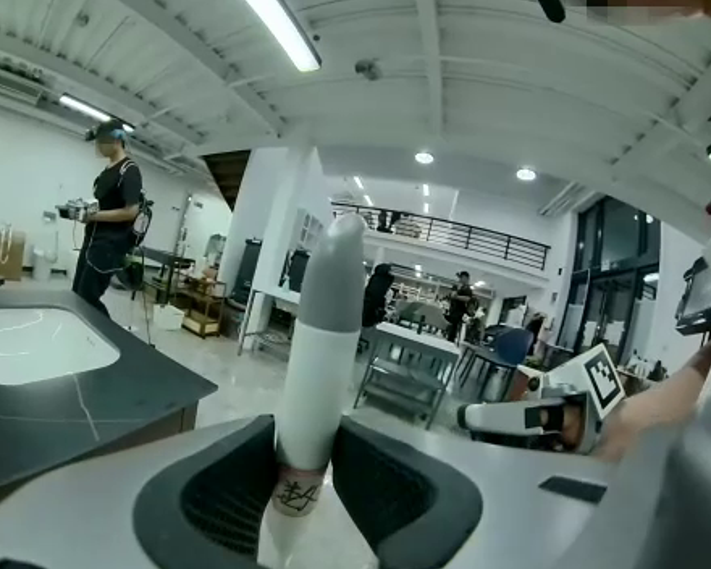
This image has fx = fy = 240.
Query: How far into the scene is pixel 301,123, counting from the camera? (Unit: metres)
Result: 2.67 m
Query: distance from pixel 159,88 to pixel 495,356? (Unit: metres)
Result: 4.93 m
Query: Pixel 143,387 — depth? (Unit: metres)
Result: 0.31 m
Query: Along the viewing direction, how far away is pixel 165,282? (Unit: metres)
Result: 2.77 m
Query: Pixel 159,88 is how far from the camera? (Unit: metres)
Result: 1.86 m
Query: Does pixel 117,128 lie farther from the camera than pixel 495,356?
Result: no
